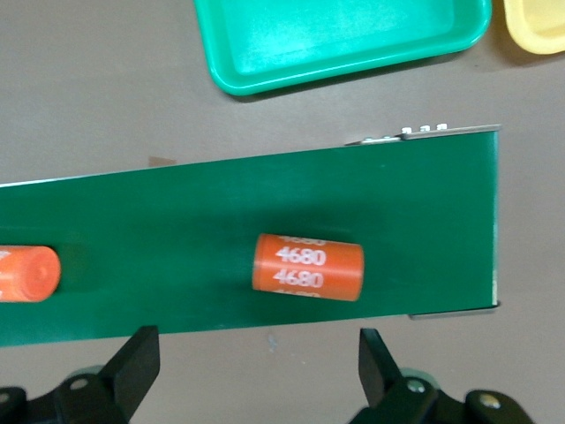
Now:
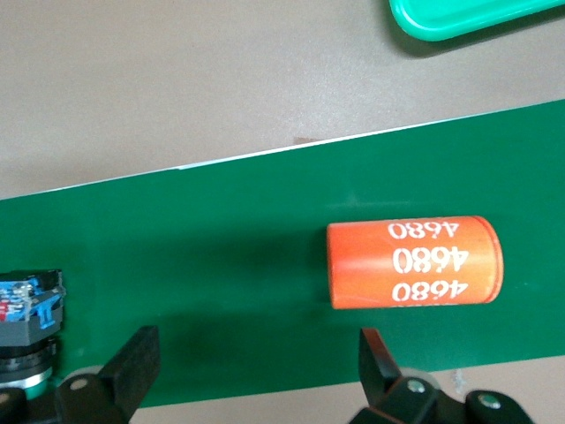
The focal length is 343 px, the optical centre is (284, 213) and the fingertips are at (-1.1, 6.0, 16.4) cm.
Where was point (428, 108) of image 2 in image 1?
[248, 140]
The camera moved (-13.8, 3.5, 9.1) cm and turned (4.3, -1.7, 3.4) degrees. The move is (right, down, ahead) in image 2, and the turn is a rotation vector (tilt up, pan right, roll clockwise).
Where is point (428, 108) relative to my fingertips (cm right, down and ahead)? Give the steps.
Same point in image 1: (248, 140)
Lens distortion: small
Corrected for the turn = (248, 140) rotated by (-4.3, 1.7, -3.4) degrees = (255, 169)
Disparity in x = 255 - 428 = -173 px
Pixels from centre = 255 - 284 = -29 px
Depth = (focal length * move right - pixels from centre * move ahead) / disparity = (343 * (-13.8) - (-29) * 9.1) / (-173) = (-4733.4 - (-263.9)) / (-173) = -4469.5 / (-173) = 25.8 cm
Right of the camera = (x - centre x) * depth / focal length = (428 - 284) * 25.8 / 343 = 10.8 cm
Down from the camera = (y - centre y) * depth / focal length = (108 - 213) * 25.8 / 343 = -7.9 cm
Offset = (right, down, depth) - fingertips = (10.8, -7.9, 25.8) - (-1.1, 6.0, 16.4) = (11.9, -13.9, 9.4) cm
If I closed now, would that point be between the fingertips? no
